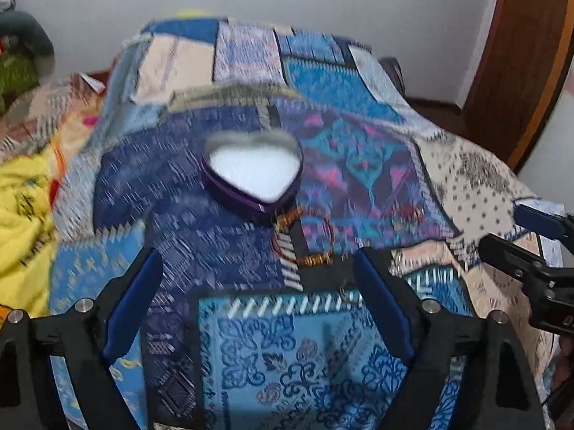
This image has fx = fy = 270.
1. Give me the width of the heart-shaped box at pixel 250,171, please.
approx. 8.9 centimeters
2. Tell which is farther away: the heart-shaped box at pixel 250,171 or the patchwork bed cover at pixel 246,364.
the heart-shaped box
